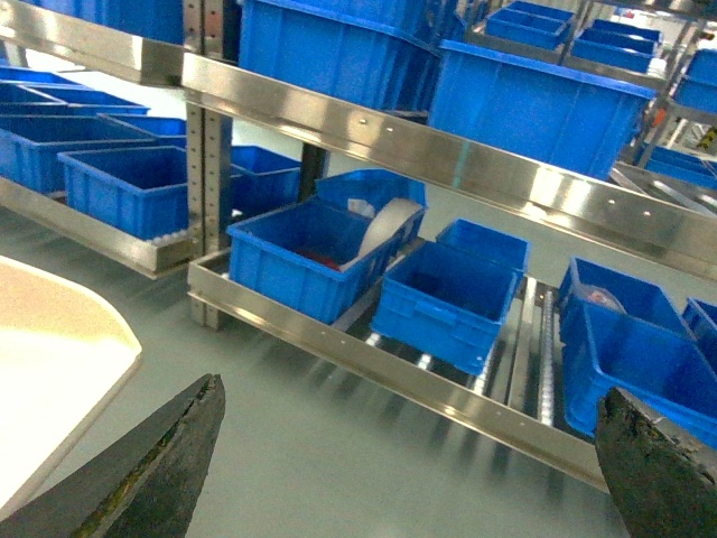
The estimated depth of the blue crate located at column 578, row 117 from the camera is 75 centimeters.
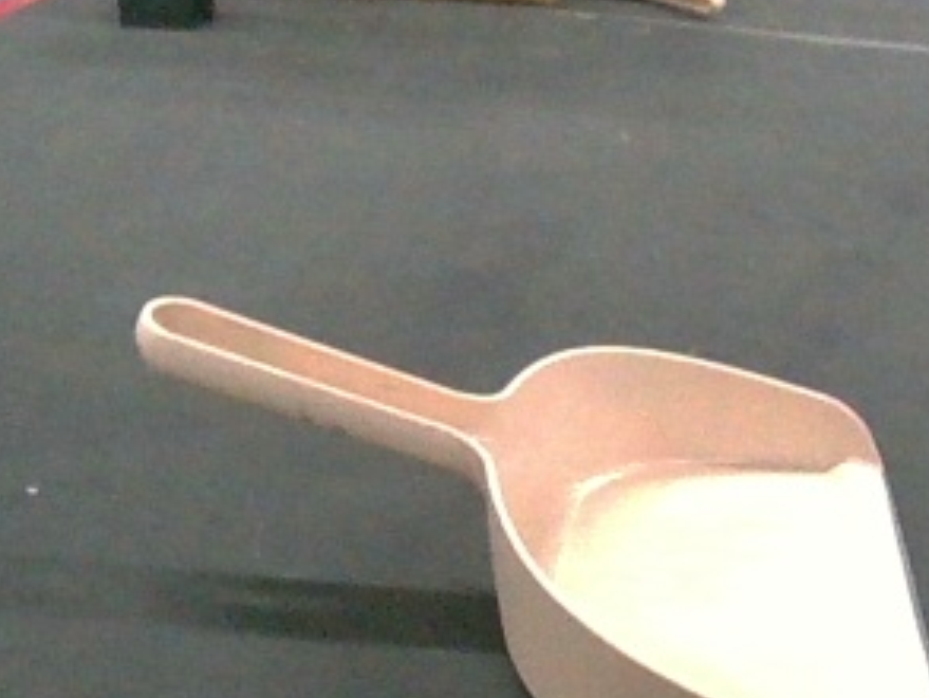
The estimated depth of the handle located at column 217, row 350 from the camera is 41 centimeters.
